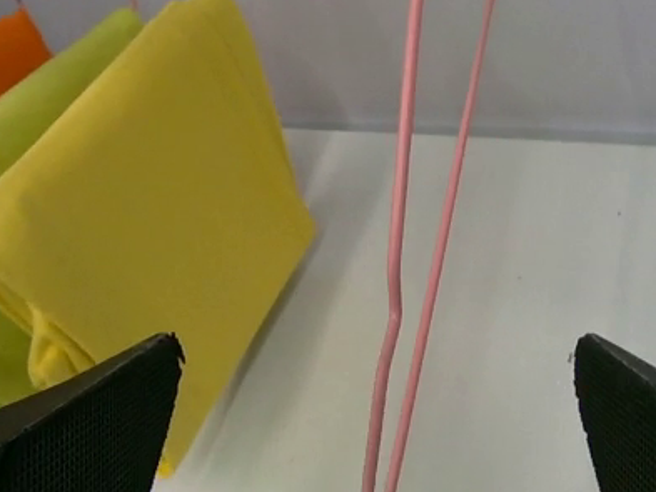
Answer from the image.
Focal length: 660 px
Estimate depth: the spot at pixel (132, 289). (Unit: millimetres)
422 mm or so.
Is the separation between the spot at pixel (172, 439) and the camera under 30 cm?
no
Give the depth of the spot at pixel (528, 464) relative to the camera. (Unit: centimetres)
The spot at pixel (528, 464) sits about 48.1 cm away.
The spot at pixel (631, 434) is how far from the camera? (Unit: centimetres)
Roughly 11.0 cm from the viewpoint.
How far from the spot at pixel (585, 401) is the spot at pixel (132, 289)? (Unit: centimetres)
Approximately 33.6 cm.
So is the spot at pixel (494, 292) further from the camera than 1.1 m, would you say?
no
